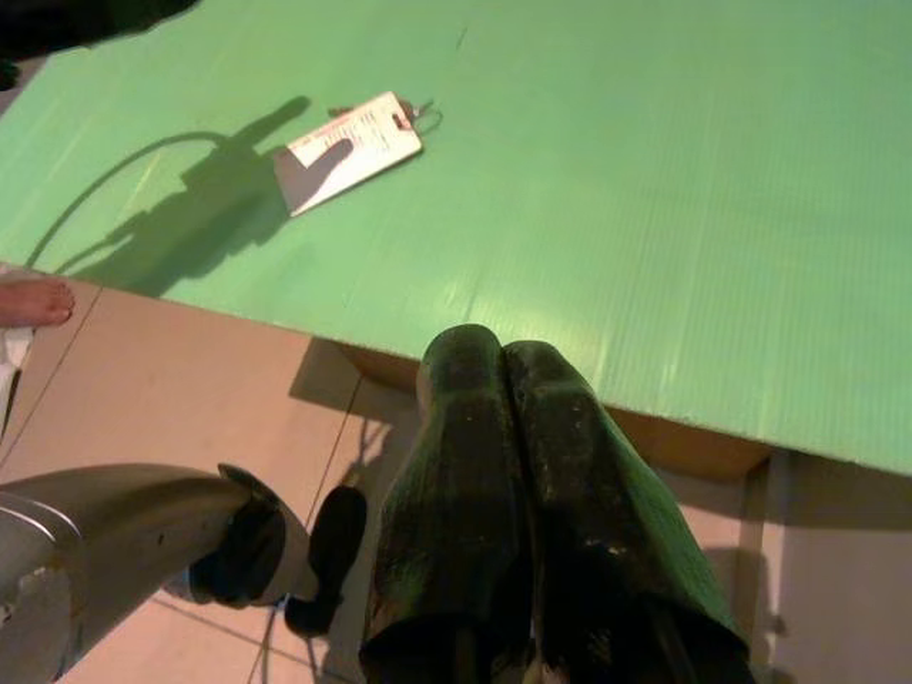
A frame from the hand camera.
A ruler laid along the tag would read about 80 mm.
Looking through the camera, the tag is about 318 mm away.
